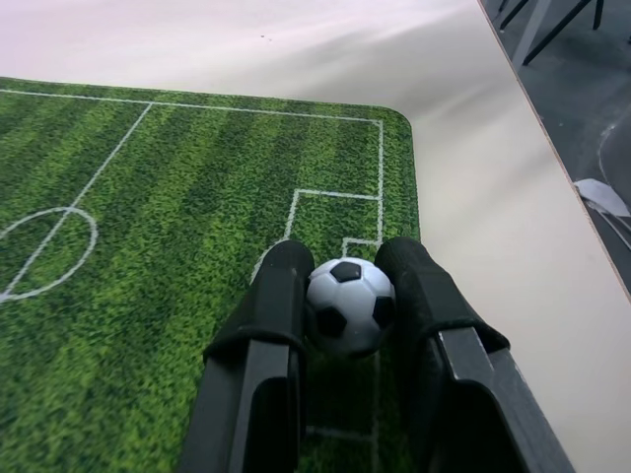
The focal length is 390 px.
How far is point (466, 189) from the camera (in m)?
0.136
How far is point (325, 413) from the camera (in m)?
0.084
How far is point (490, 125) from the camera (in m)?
0.164
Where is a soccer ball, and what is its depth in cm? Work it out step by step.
Location: (349, 293)
Endpoints: (348, 357), (351, 258)
Size in pixels = sqrt((351 - 348)**2 + (357 - 258)**2) = 99 px
Physical size ~ 2.1 cm
Depth = focal length * physical size / size in pixels = 390 * 2.1 / 99 = 8.3 cm
